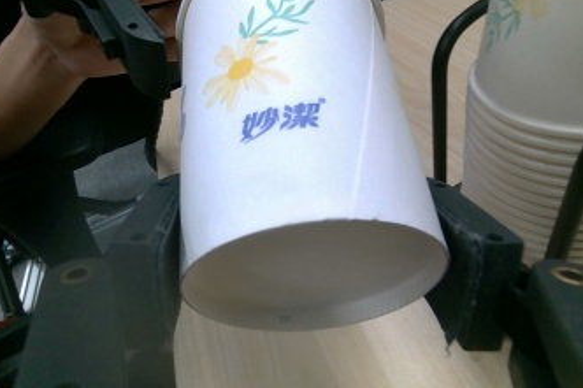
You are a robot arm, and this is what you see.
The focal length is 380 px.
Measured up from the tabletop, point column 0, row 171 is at 1.2 inches.
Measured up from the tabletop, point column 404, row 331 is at 0.0 inches.
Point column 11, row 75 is 4.7 inches above the tabletop.
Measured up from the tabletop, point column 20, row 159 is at 1.2 inches.
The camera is 8.1 inches above the tabletop.
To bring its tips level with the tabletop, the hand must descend 4.9 inches.
